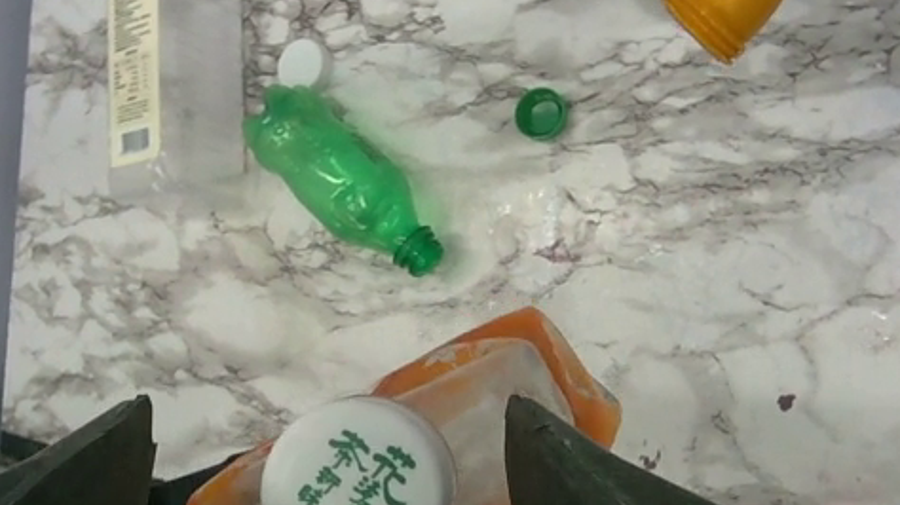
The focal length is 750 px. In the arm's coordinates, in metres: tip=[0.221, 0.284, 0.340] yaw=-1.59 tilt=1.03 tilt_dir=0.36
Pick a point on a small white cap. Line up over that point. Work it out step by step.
Small white cap: pixel (359, 477)
Going straight down, the gripper lands at: (644, 377)
Error right in the image ≈ 0.024 m (as if seen from straight overhead; perspective puts the point's pixel left of the landing spot)
Error up in the image ≈ -0.007 m
Image right, in the arm's axes = (cos(yaw), sin(yaw)) = (cos(-1.59), sin(-1.59)) = (-0.019, -1.000)
Image up, in the arm's axes = (-sin(yaw), cos(yaw)) = (1.000, -0.019)
Move = error right × image right + error up × image up = 0.024 × (-0.019, -1.000) + (-0.007) × (1.000, -0.019) = (-0.007, -0.024) m
New position = tip + move = (0.221, 0.284) + (-0.007, -0.024) = (0.214, 0.260) m
Length of the move = √((-0.007)² + (-0.024)²) = 0.025 m
Lined up to begin with (within 0.02 m)? 0.025 ≥ 0.02, so no
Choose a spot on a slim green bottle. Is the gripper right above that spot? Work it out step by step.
Slim green bottle: pixel (338, 175)
Going straight down, the gripper lands at: (644, 377)
Error right in the image ≈ -0.166 m
Error up in the image ≈ 0.127 m
Image right, in the arm's axes = (cos(yaw), sin(yaw)) = (cos(-1.59), sin(-1.59)) = (-0.019, -1.000)
Image up, in the arm's axes = (-sin(yaw), cos(yaw)) = (1.000, -0.019)
Move = error right × image right + error up × image up = -0.166 × (-0.019, -1.000) + 0.127 × (1.000, -0.019) = (0.130, 0.164) m
New position = tip + move = (0.221, 0.284) + (0.130, 0.164) = (0.351, 0.448) m
Length of the move = √(0.130² + 0.164²) = 0.209 m
Lined up (within 0.02 m)? 0.209 ≥ 0.02, so no
